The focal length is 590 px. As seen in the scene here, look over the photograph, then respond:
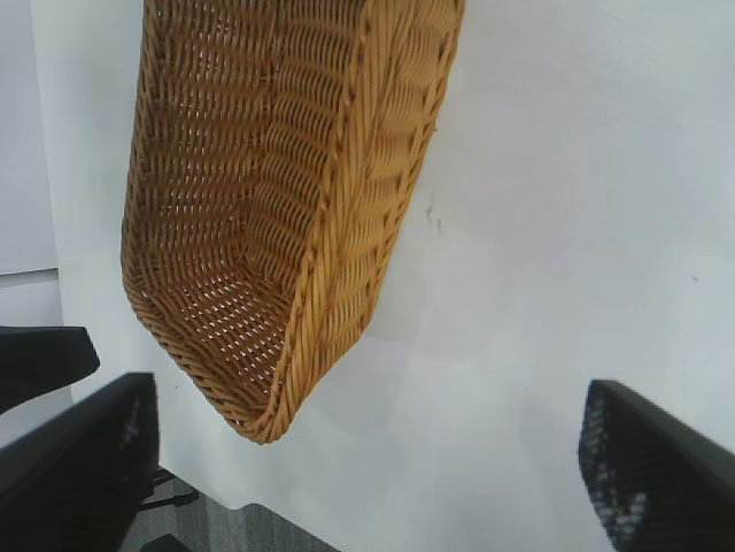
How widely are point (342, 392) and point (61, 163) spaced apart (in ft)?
1.463

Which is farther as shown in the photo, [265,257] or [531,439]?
[265,257]

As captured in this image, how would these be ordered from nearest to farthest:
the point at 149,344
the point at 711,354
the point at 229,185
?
the point at 711,354, the point at 229,185, the point at 149,344

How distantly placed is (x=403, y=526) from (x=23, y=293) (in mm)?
563

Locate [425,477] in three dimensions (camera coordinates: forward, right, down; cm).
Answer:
(32.8, 3.0, 11.9)

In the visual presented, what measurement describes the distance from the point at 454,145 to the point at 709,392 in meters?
0.154

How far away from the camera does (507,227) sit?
10.96 inches

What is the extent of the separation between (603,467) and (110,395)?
91 mm

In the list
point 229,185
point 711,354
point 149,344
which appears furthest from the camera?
point 149,344

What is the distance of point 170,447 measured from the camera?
538 millimetres

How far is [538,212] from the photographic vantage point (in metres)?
0.268

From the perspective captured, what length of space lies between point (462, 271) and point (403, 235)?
0.041m

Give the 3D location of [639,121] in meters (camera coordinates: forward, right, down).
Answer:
(0.237, 0.107, -0.056)

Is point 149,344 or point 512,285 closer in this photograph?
point 512,285

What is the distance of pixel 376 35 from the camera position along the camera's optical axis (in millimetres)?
202

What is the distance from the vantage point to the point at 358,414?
1.173ft

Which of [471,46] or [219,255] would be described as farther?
[219,255]

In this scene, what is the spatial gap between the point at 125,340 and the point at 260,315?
0.274 metres

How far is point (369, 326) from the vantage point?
340mm

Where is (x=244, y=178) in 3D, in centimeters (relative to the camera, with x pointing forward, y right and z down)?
(37.3, -8.1, -5.3)

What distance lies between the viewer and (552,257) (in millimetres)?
265

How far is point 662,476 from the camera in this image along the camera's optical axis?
94 mm

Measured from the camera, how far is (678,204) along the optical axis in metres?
0.230
